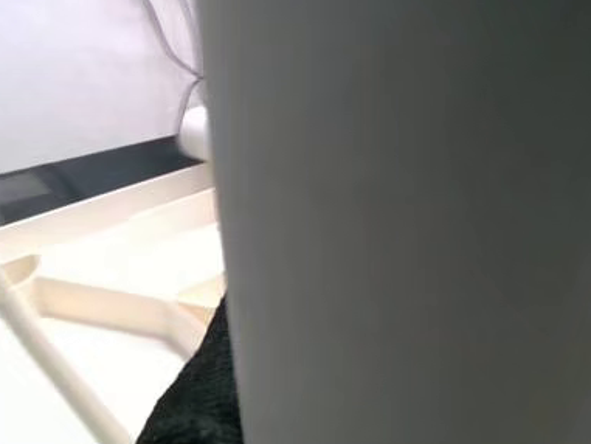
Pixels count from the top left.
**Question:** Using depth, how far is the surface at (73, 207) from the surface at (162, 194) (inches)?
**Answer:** 2.5 inches

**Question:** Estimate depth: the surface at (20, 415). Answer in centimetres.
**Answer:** 29.9 centimetres

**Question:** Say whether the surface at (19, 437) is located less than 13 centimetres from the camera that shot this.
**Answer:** no

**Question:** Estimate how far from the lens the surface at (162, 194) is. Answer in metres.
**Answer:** 0.467 metres

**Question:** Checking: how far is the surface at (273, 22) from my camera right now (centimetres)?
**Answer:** 4.5 centimetres

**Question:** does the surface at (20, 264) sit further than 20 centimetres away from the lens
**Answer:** yes

